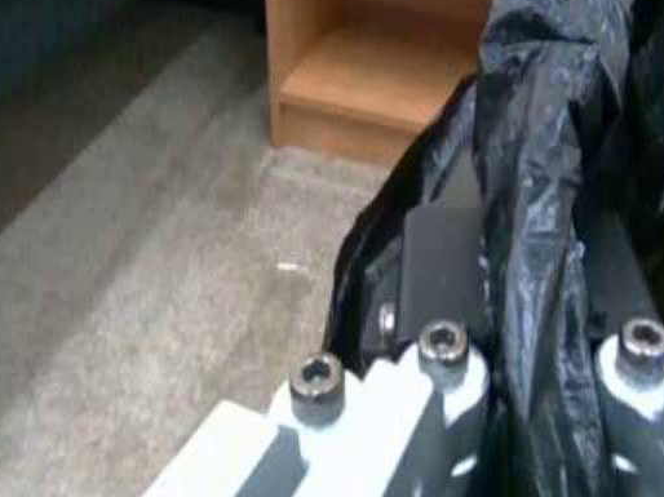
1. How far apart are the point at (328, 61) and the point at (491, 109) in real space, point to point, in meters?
0.839 meters
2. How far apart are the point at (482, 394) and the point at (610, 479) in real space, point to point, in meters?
0.019 meters
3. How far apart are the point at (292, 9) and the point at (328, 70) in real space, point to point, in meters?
0.088 meters
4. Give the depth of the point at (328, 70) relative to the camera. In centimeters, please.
91.5 centimeters
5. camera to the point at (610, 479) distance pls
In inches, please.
3.2 inches
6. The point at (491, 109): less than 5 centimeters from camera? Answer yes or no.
No
